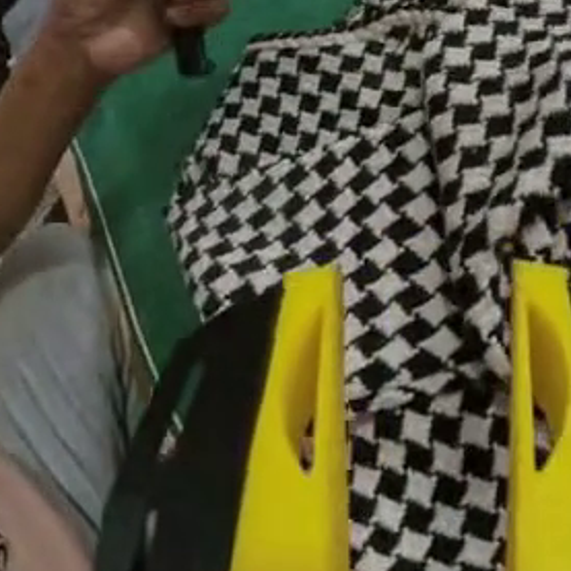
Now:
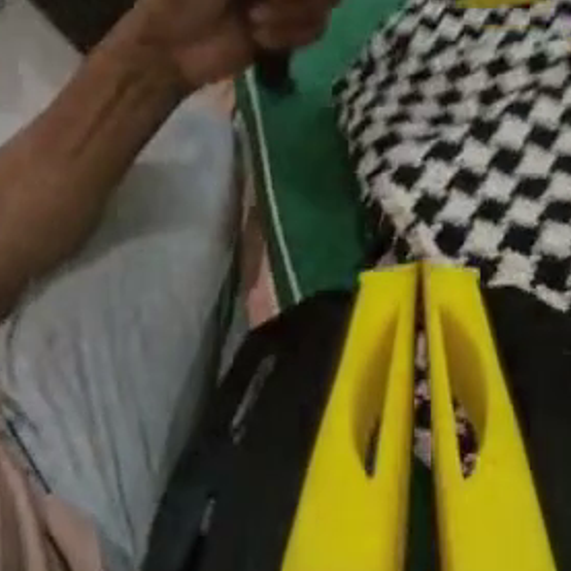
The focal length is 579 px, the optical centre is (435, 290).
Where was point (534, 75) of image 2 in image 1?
[325, 188]
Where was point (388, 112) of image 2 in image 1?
[209, 250]
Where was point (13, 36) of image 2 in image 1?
out of view
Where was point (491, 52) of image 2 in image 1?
[286, 167]
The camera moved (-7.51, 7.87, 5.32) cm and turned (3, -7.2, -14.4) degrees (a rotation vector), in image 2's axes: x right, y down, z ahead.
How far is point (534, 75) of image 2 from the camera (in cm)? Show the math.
Match in image 1: (325, 188)
Lens distortion: too large to triangulate
Estimated depth ≈ 36.4 cm
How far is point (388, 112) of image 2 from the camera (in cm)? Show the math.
Match in image 1: (209, 250)
Lens distortion: too large to triangulate
Estimated depth ≈ 38.6 cm
